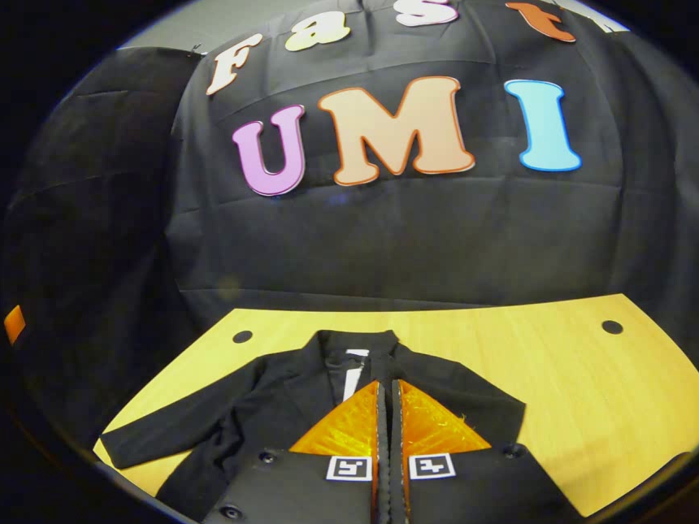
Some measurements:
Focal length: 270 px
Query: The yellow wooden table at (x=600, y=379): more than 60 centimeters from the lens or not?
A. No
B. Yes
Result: A.
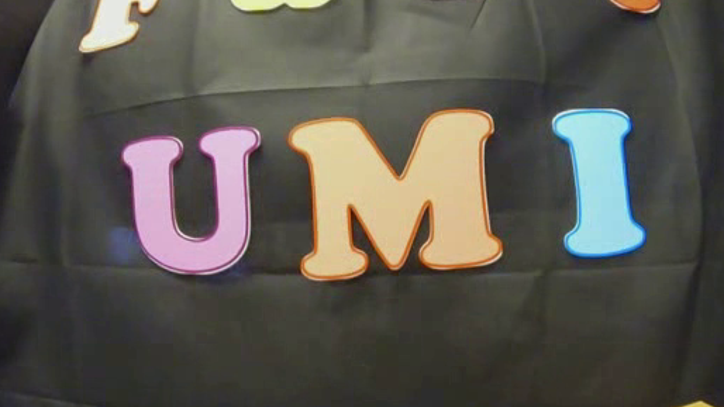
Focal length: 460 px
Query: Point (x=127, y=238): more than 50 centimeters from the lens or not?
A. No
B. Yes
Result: B.
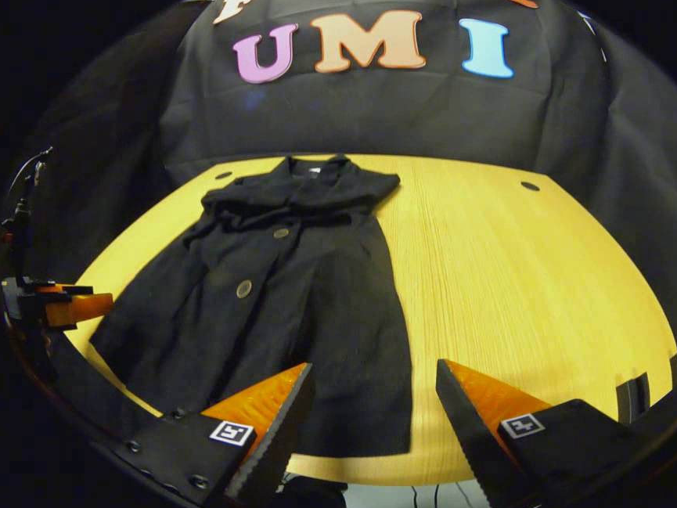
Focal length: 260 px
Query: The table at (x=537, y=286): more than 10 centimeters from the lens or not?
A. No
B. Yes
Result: B.
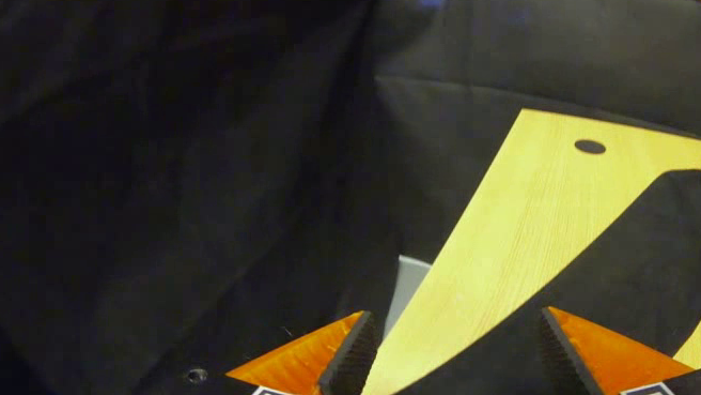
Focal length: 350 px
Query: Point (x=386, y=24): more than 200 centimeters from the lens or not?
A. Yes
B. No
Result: B.
